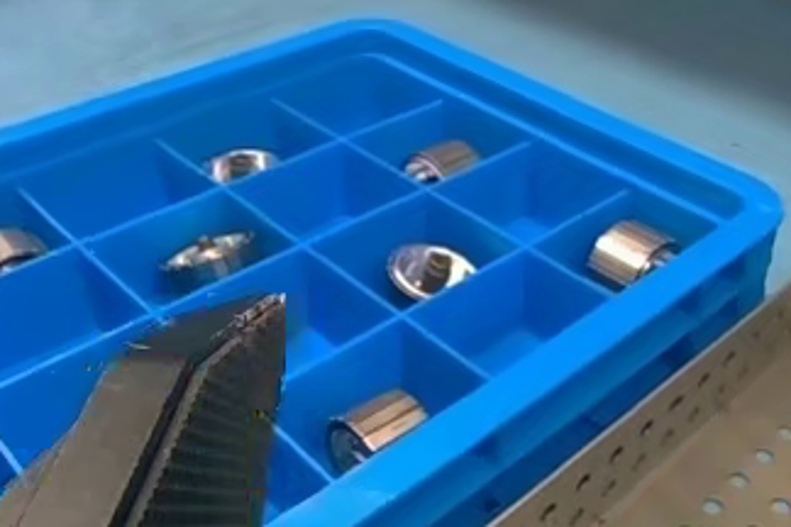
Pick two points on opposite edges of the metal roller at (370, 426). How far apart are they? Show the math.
Actual size ~ 3.0 cm
Opposite edges: (329, 453), (413, 399)
Size in pixels = sqrt((413 - 329)**2 + (453 - 399)**2) = 100 px
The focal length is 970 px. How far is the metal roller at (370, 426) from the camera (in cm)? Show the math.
Distance = focal length * actual size / size in pixels = 970 * 3.0 / 100 = 29.1 cm
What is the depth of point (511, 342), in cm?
33.9
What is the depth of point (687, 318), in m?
0.310
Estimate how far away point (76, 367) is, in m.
0.287
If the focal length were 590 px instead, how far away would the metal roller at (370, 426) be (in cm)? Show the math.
Distance = focal length * actual size / size in pixels = 590 * 3.0 / 100 = 17.7 cm
